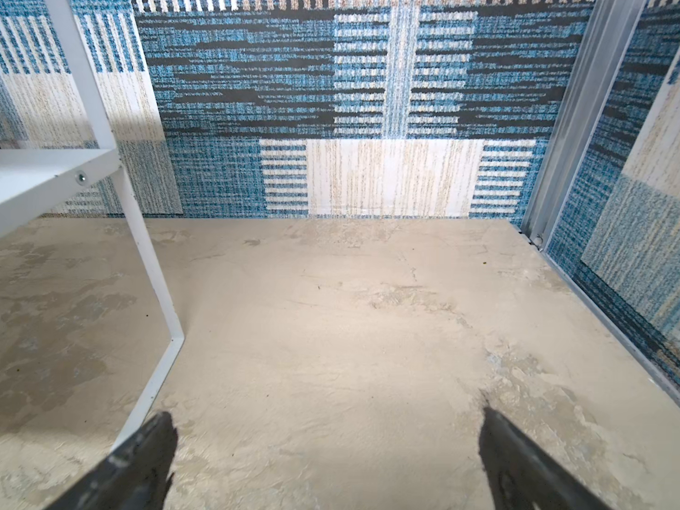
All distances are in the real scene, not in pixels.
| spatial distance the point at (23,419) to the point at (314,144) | 41 centimeters |
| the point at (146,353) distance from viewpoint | 27 centimeters |
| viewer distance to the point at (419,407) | 23 centimeters |
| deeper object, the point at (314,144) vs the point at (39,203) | the point at (314,144) |
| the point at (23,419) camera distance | 22 centimeters |
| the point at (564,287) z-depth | 35 centimeters |
